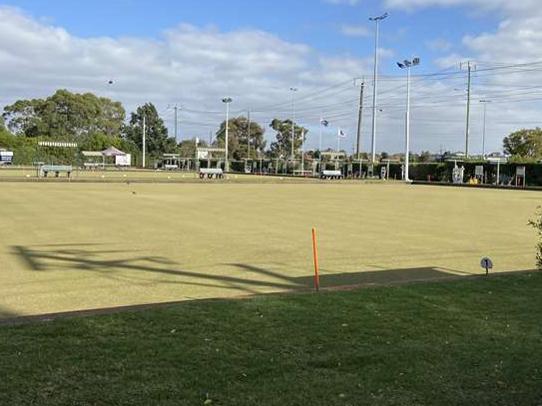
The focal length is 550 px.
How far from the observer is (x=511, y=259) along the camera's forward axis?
1184 cm

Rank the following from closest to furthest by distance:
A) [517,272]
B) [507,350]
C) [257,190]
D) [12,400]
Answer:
[12,400], [507,350], [517,272], [257,190]

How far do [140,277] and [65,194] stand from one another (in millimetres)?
23101

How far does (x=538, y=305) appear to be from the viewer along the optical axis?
7026 mm

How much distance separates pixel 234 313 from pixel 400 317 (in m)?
1.90

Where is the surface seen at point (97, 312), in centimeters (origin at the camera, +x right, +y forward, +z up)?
(-200, 646, -126)

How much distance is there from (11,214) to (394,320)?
630 inches

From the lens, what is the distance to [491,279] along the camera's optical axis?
874 centimetres

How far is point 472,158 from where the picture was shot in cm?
7269

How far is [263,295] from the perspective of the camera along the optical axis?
7.51 m

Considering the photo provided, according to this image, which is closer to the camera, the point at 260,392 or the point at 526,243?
the point at 260,392

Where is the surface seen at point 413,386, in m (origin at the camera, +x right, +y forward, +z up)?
(1.12, 4.36, -1.43)

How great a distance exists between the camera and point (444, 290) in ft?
25.7

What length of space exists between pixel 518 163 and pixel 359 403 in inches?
2506

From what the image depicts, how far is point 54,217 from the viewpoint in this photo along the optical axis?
18188 mm

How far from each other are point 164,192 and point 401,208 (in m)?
16.1

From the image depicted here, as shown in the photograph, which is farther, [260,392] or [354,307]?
[354,307]

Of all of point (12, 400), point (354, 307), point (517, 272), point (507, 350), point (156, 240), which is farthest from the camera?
point (156, 240)

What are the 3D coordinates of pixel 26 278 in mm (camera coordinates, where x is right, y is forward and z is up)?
(-3922, 8973, -1212)

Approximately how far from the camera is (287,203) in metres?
26.9

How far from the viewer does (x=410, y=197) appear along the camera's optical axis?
117ft

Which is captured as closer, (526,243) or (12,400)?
(12,400)

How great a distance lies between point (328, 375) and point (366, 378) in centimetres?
31
